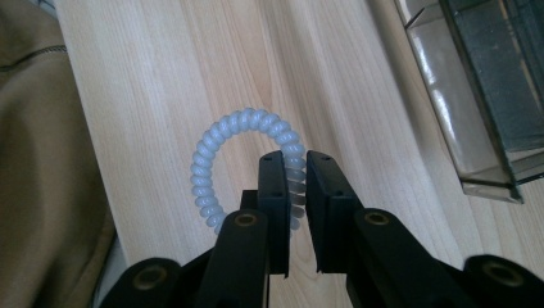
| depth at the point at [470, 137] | 10.6cm |
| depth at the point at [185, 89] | 18.9cm |
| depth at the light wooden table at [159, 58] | 18.9cm |
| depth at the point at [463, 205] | 19.0cm |
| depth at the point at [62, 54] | 19.9cm |
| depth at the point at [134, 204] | 18.6cm |
